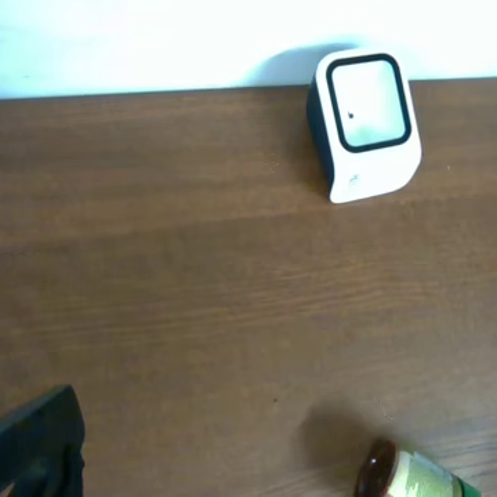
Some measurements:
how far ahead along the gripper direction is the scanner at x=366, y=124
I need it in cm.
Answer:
34.8 centimetres
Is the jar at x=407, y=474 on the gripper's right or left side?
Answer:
Right
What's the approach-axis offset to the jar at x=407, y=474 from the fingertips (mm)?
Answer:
161 millimetres
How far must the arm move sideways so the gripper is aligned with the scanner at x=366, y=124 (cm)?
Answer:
5.5 centimetres right
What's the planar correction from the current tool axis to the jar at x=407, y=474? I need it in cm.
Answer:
7.8 centimetres right and 23.3 centimetres down
